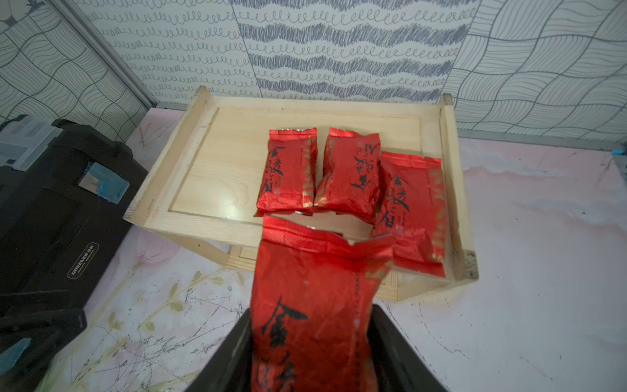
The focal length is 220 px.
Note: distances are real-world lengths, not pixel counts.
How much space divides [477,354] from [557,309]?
5.50 inches

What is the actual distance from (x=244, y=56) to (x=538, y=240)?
0.656m

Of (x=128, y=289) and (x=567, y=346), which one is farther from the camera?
(x=128, y=289)

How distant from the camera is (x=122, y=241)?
1.514 feet

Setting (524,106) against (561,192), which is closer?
(561,192)

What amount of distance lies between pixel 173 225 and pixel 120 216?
0.331 m

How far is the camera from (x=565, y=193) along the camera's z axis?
1.325ft

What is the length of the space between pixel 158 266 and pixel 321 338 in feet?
1.559

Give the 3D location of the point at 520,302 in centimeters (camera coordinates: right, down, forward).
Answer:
(32.4, 16.0, 33.7)

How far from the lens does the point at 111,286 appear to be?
0.420 meters

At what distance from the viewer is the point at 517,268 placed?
0.359 metres

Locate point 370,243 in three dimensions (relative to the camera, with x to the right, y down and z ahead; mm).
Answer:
(24, 19, 87)

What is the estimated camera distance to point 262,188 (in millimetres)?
207

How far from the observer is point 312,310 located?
7.6 centimetres

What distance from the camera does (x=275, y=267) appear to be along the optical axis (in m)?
0.083

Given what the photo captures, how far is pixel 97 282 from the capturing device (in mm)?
422

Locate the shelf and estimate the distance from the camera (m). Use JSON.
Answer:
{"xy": [217, 162], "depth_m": 0.255}

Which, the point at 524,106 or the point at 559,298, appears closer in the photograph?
the point at 559,298

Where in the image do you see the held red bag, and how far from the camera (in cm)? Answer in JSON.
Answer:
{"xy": [315, 271], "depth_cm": 8.1}
